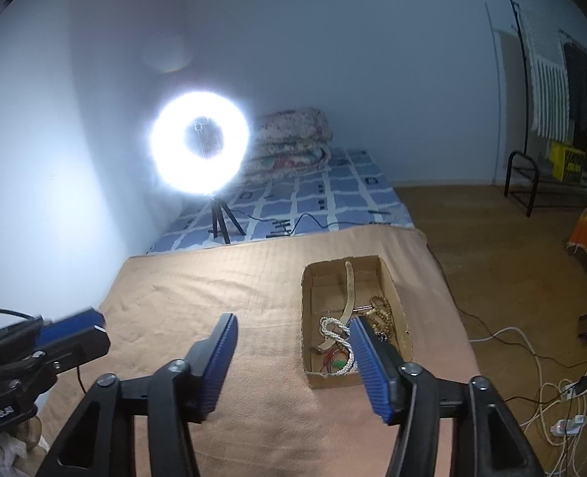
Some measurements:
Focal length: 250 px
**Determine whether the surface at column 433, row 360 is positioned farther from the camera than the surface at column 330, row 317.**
No

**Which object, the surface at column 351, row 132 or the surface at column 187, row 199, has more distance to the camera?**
The surface at column 351, row 132

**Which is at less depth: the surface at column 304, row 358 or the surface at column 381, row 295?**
The surface at column 304, row 358

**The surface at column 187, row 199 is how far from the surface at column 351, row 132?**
Approximately 112.8 centimetres

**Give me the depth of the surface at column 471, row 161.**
Approximately 154.8 centimetres

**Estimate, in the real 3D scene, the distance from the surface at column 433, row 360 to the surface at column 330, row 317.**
Approximately 21.8 centimetres

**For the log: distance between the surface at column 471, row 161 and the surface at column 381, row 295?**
Approximately 176.8 centimetres

